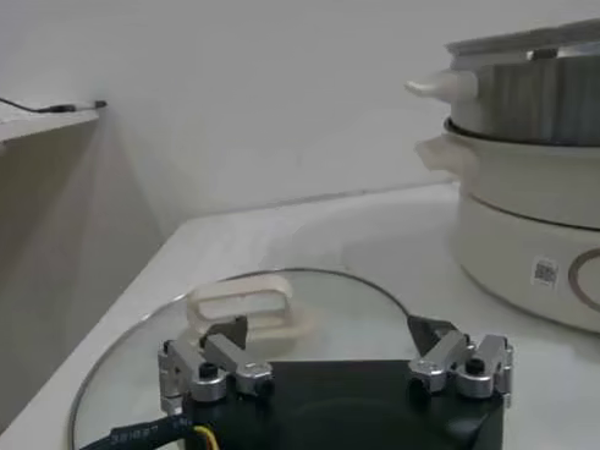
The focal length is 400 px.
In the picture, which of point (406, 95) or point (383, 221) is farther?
point (406, 95)

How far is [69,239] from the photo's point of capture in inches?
29.59

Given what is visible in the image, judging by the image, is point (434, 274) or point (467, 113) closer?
point (467, 113)

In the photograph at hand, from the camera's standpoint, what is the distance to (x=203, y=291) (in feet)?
1.04

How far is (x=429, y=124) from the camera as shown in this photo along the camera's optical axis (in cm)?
64.9

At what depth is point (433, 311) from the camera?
36.1cm

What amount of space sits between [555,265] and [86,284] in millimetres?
787

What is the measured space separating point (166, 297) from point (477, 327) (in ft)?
1.07

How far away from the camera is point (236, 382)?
6.11 inches

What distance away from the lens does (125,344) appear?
0.38m

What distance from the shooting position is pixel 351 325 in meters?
0.35

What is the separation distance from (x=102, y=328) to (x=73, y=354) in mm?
40

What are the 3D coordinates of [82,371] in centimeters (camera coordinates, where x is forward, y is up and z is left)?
(35.8, -13.0, 19.4)

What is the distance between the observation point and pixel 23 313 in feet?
2.68

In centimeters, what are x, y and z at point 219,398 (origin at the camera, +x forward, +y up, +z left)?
(15.0, -6.5, 3.0)

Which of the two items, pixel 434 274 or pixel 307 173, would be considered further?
pixel 307 173

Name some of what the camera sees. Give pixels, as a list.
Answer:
- glass lid [329, 331]
- white handle [248, 308]

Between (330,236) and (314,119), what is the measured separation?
0.22m
